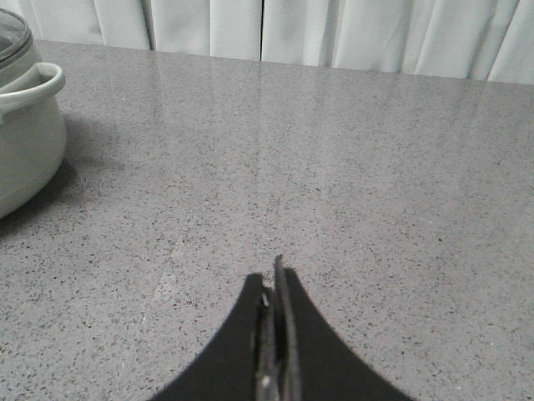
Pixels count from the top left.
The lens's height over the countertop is 26.0 cm.
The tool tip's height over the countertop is 16.4 cm.
